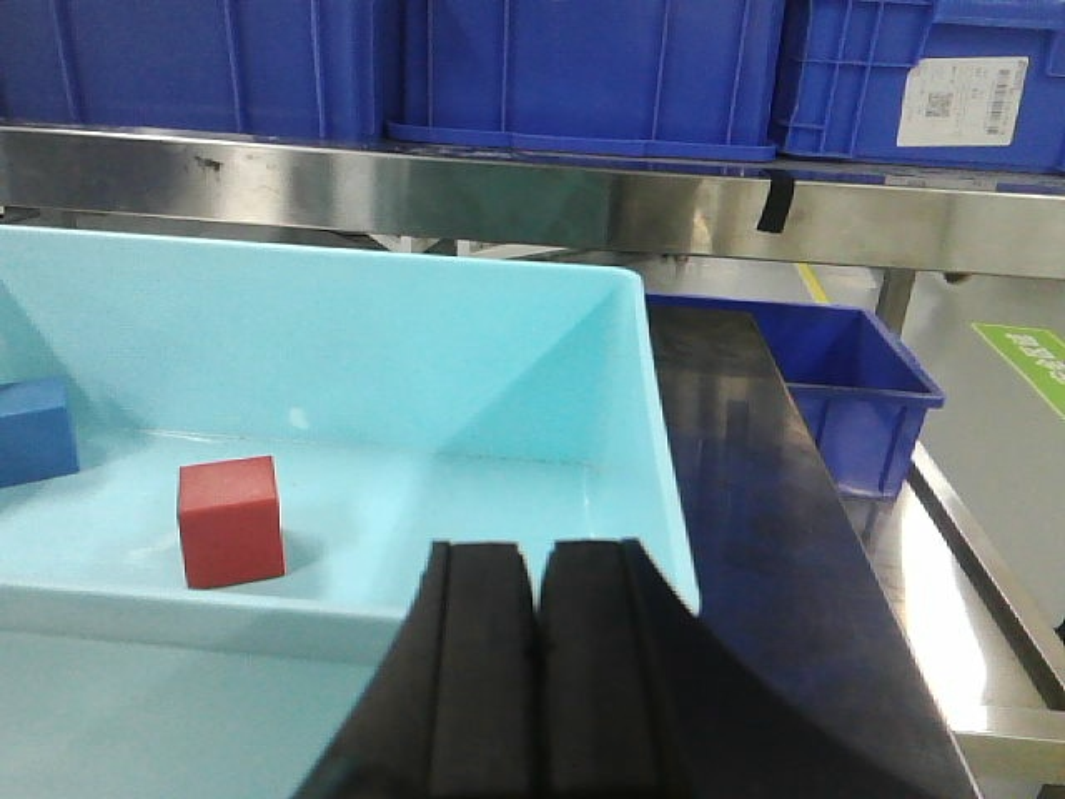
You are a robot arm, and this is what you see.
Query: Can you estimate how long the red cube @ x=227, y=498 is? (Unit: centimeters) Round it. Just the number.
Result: 5
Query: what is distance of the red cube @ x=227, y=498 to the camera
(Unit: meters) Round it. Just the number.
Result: 0.29
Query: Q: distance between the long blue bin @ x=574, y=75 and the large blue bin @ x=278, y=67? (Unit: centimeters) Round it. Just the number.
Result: 25
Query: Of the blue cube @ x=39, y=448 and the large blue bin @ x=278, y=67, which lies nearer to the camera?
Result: blue cube
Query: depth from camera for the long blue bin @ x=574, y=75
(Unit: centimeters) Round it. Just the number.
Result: 72
